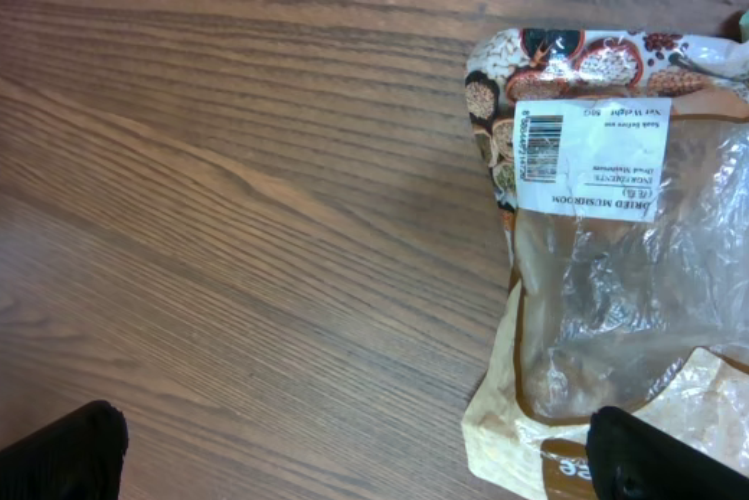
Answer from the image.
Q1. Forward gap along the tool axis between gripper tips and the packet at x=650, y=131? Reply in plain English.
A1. The packet at x=650, y=131 is 77 millimetres ahead.

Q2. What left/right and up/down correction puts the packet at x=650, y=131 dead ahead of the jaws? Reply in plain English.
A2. Shift 89 millimetres right and 47 millimetres up.

